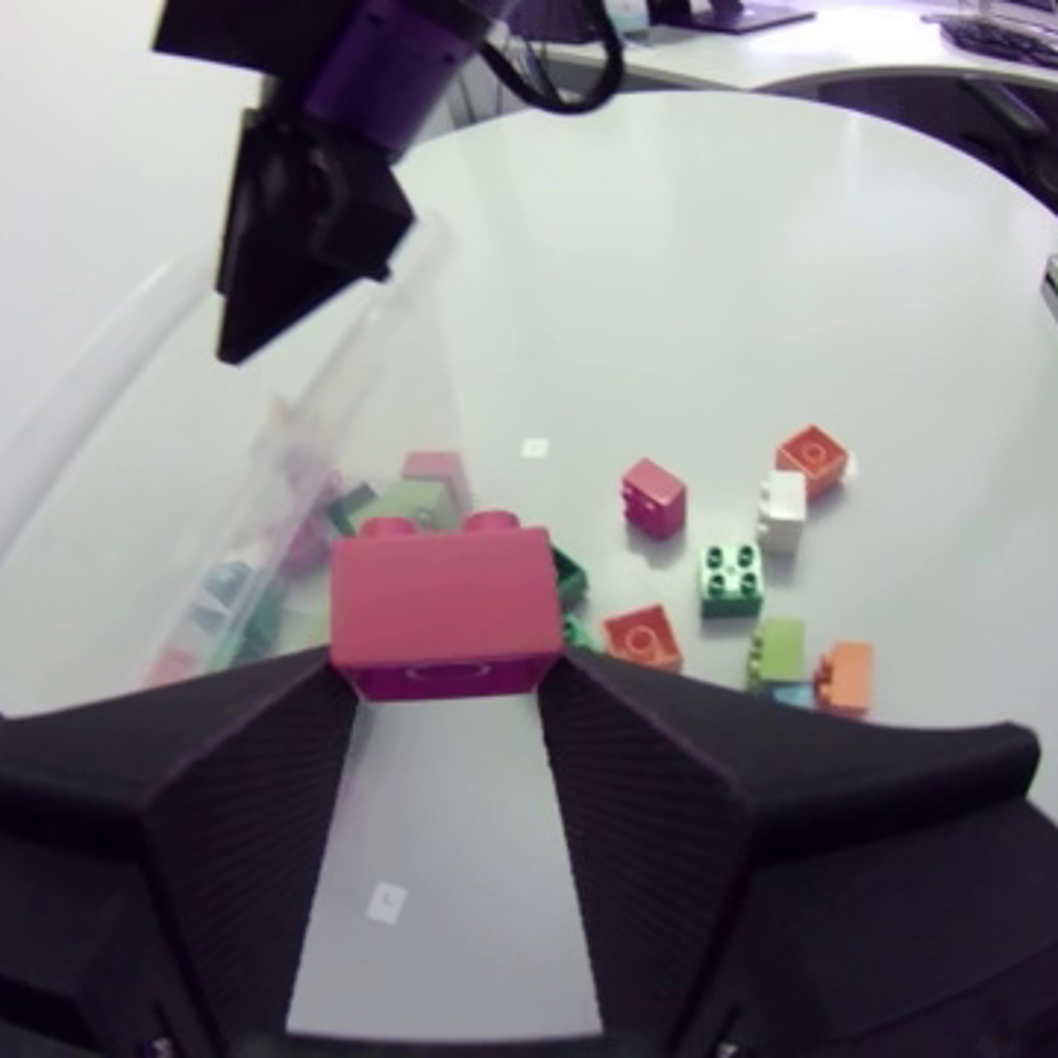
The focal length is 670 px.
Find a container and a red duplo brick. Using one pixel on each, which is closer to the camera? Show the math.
Container: pixel (166, 412), depth ≈ 36.1 cm
Red duplo brick: pixel (448, 601), depth ≈ 9.9 cm
Depths: 9.9 < 36.1
Closer to the camera: red duplo brick
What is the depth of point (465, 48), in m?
0.182
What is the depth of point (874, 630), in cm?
27.6
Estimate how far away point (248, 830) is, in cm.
6.1
